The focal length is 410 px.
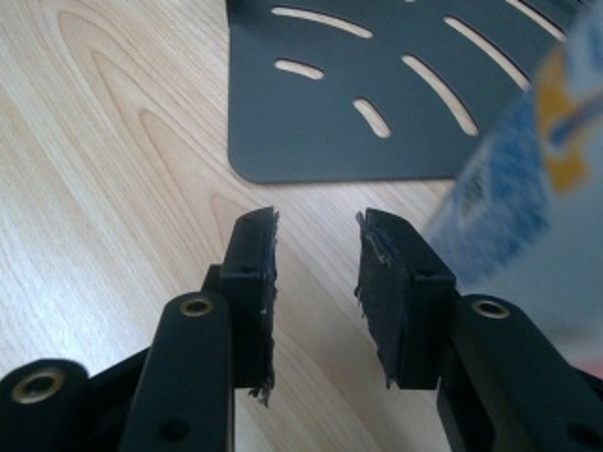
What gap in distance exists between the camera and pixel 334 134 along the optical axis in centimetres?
18.8

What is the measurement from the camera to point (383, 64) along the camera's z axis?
209 mm

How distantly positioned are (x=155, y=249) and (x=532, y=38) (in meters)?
0.22

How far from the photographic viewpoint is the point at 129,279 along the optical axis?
0.15 m

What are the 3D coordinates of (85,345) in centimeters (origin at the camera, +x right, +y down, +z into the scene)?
(-7.8, 4.3, 14.2)

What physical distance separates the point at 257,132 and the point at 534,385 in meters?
0.15

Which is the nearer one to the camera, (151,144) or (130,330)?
(130,330)

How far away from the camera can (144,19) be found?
216 millimetres

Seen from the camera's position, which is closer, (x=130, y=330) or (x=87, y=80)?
(x=130, y=330)

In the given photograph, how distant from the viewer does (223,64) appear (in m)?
0.20

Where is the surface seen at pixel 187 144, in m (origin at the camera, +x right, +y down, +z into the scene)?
(-0.052, -0.037, 0.182)

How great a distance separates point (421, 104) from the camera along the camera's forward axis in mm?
199

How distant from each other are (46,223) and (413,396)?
0.513 feet

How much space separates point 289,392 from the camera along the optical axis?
0.14 m

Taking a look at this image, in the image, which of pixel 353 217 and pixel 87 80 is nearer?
pixel 353 217

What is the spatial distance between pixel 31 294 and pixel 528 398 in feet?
0.53

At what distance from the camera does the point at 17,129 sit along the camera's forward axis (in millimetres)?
181
